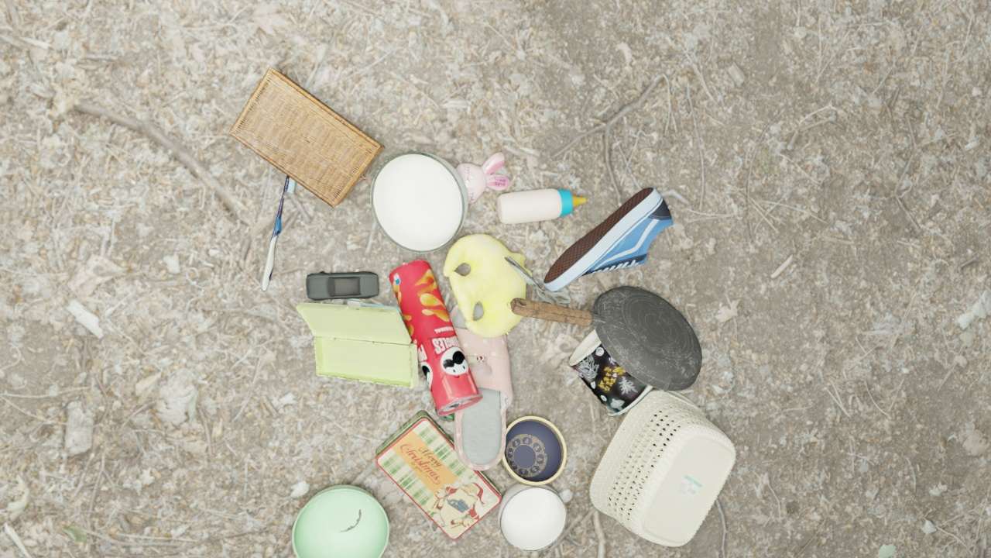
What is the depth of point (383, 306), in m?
1.137
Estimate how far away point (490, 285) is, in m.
1.093
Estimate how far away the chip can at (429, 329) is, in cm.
108.1
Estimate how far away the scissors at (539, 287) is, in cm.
113.4
